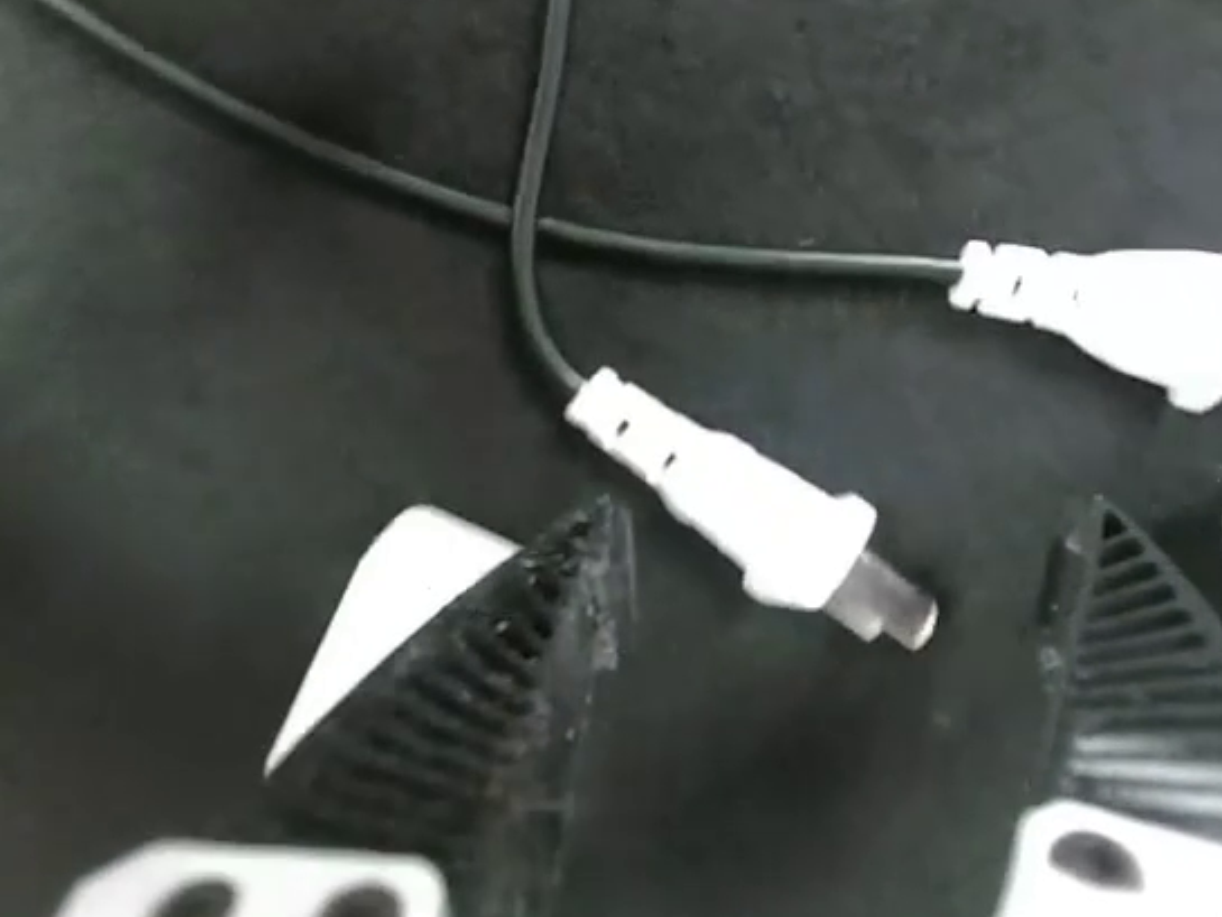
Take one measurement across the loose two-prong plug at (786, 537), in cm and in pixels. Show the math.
Real size ≈ 5.8 cm
Edges: (585, 435), (939, 615)
Size in pixels = √((939 − 585)² + (615 − 435)²) = 397 px
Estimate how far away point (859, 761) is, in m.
0.158
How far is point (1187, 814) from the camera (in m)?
0.085
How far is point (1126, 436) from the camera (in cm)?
15.0
